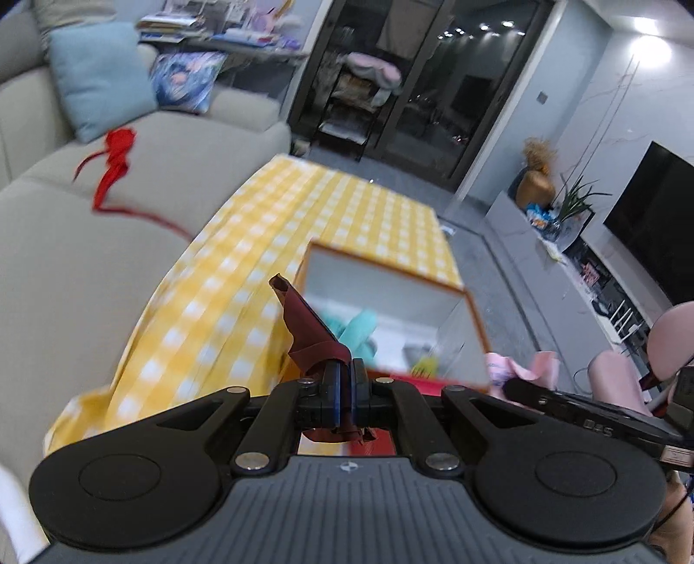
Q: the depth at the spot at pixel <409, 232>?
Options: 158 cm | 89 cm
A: 89 cm
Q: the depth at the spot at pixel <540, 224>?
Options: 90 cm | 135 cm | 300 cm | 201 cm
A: 201 cm
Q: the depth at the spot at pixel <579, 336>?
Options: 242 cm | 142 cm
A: 142 cm
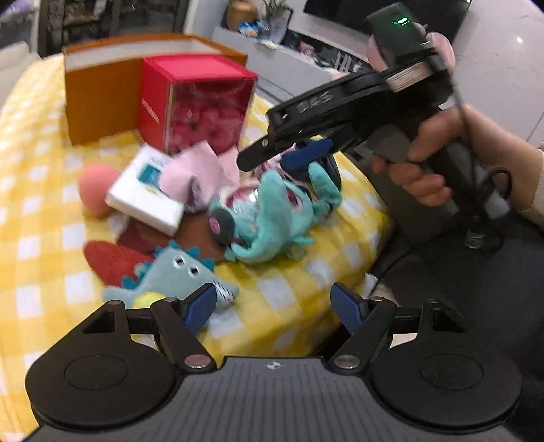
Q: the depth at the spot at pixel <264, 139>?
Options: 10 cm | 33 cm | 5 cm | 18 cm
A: 18 cm
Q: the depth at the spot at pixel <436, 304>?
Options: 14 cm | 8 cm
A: 8 cm
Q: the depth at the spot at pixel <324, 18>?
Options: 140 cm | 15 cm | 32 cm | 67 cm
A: 140 cm
